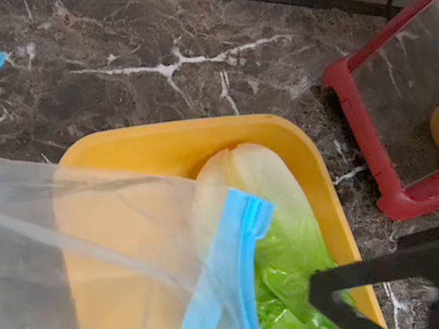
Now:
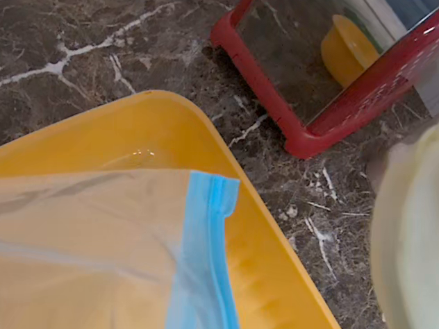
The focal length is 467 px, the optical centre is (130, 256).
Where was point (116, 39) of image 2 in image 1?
[229, 57]
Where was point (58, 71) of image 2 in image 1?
[168, 73]
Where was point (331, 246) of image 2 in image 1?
[405, 316]
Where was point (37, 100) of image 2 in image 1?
[142, 97]
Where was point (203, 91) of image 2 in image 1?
[304, 128]
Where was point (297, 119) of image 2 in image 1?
[397, 179]
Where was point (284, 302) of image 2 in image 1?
out of view
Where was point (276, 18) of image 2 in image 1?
[398, 72]
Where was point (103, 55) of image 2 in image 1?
[213, 69]
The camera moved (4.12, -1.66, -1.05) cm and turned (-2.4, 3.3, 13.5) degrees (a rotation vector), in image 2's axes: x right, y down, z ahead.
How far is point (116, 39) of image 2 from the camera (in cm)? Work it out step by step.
In image 1: (229, 57)
Lens distortion: small, but non-square pixels can throw off triangulation
Depth by eye ≈ 51.1 cm
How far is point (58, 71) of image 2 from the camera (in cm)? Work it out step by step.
In image 1: (168, 73)
Lens distortion: small, but non-square pixels can throw off triangulation
Depth by eye ≈ 47.4 cm
